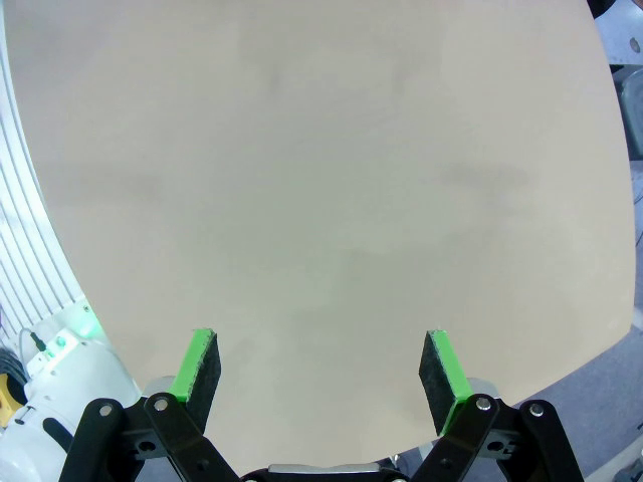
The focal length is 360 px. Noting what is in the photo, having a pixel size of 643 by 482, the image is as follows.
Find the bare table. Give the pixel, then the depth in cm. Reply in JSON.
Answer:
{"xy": [322, 201], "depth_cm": 29.7}

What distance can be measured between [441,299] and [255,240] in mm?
180

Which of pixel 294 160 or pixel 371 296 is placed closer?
pixel 294 160

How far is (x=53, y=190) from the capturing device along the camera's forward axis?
10.83 inches

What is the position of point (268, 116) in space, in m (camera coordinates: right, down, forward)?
(-0.043, -0.107, 0.275)

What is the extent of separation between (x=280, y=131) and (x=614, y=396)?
243.0 centimetres

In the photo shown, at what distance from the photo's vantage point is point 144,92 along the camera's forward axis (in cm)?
26.0

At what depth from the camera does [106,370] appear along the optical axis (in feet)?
1.371

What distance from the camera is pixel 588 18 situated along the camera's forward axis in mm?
255

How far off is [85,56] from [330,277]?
1.001 ft

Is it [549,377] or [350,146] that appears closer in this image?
[350,146]

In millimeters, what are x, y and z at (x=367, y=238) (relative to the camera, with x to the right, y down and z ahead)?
(38, -10, 308)

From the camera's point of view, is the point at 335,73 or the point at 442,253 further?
the point at 442,253

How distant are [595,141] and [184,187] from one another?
1.339 feet

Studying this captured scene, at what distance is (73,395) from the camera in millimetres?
356

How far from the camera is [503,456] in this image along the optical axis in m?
0.087

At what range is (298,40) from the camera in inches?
10.17

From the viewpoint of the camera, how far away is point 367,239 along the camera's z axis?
308 mm
